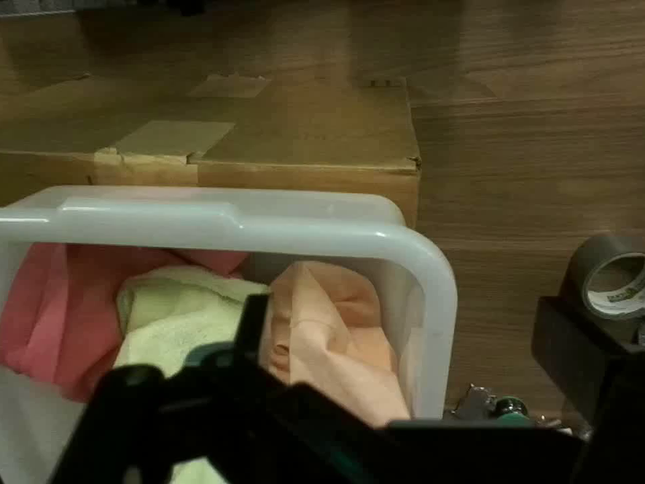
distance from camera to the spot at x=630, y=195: 54.0 centimetres
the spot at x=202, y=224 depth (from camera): 21.1 centimetres
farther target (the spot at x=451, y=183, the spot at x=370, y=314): the spot at x=451, y=183
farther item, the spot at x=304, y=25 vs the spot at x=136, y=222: the spot at x=304, y=25
